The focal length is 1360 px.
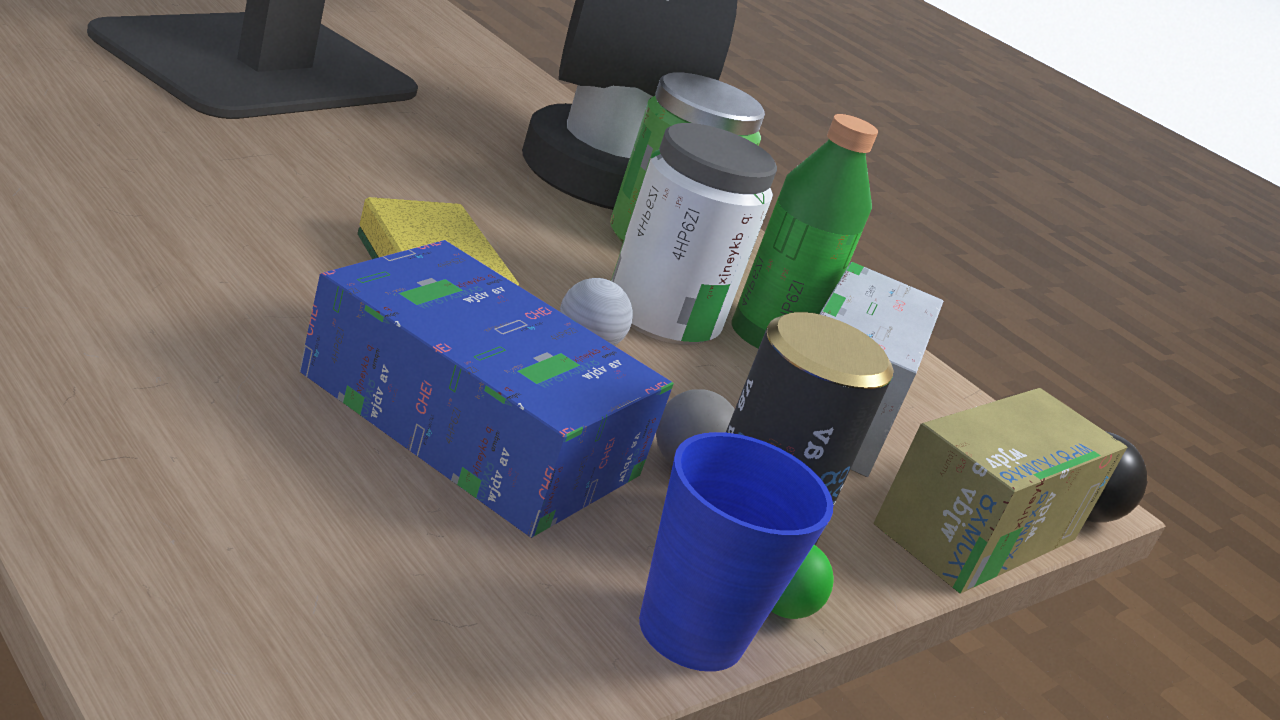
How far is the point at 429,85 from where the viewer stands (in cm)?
117.0

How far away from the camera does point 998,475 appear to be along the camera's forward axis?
71.3cm

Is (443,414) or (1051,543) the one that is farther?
(1051,543)

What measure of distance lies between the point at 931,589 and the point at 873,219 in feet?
8.799

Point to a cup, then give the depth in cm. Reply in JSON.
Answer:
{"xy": [724, 554], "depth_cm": 57.7}

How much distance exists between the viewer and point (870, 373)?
65.2 centimetres

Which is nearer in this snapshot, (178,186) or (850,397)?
(850,397)

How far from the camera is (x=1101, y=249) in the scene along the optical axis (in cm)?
368.4

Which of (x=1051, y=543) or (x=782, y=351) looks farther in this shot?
(x=1051, y=543)

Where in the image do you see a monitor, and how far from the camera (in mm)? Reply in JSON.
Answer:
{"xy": [252, 61], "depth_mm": 1053}

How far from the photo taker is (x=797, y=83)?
4.209 metres

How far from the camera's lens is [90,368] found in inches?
26.66

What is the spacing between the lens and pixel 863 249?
10.307 feet

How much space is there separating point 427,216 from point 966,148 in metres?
3.507

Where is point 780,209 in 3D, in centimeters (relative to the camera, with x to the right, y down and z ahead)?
(9.2, -9.9, 89.1)

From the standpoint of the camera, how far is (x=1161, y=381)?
117.82 inches

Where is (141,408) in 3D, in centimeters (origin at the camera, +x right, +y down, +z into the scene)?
(-24.3, 2.4, 66.2)

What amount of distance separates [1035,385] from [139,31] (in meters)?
2.114

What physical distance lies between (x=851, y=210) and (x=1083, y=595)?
1449mm
